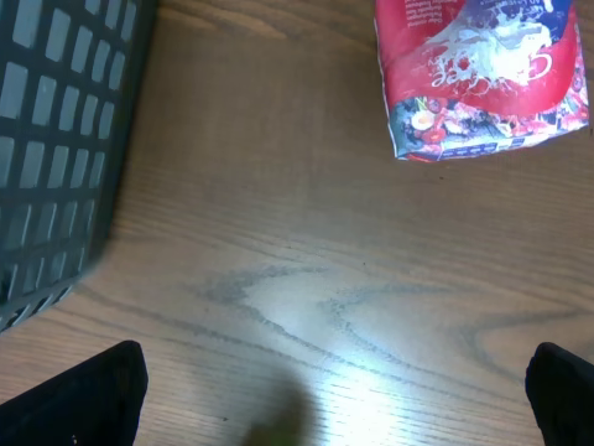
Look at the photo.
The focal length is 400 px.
> left/right + up/down from the tool axis to the pink-red snack bag at column 483, row 57
A rough figure will do. Use a full sentence.
Aligning the claw with the pink-red snack bag at column 483, row 57 in the end effector's frame takes 98 mm right and 55 mm up.
> left/right + up/down from the tool axis to the gray basket at column 40, row 57
A rough figure will do. Use a full sentence.
Aligning the claw with the gray basket at column 40, row 57 in the end effector's frame takes 154 mm left and 59 mm up.
> How much does the wrist need to advance for the fingertips to be even with the gray basket at column 40, row 57? A rough figure will do. Use a full sentence.
Measured along the approach axis, the fingertips are short of the gray basket at column 40, row 57 by 156 mm.
> What's the remaining forward stroke to the pink-red snack bag at column 483, row 57? A rough figure will do. Use a full sentence.
The remaining forward travel before the fingers are even with the pink-red snack bag at column 483, row 57 is 212 mm.
